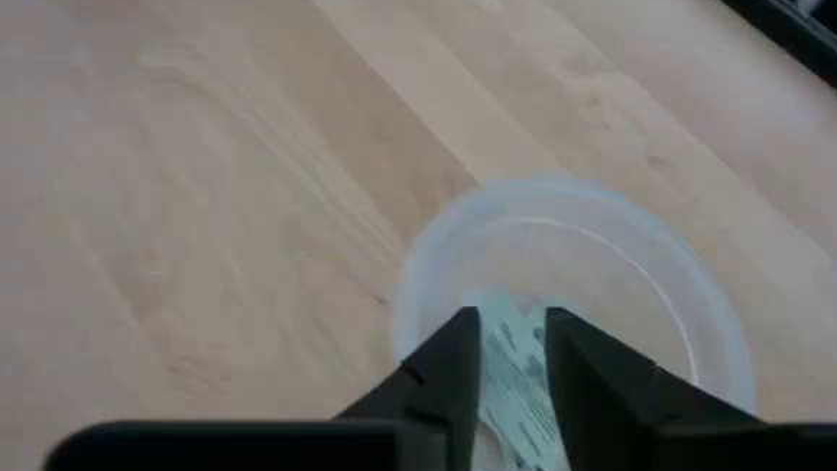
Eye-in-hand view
### Does the direction the gripper faces take it within 0.02m of the packet located at <516, 376>?
no

### What's the fingertip-to-target distance if the target is the round container located at <580, 230>? Answer in meters. Tell me briefly.
My estimate: 0.122m.

### How far is the packet located at <516, 376> beyond where the jaws currently end, along the gripper axis? Answer in meters. Tell me briefly.
I'd say 0.047m.

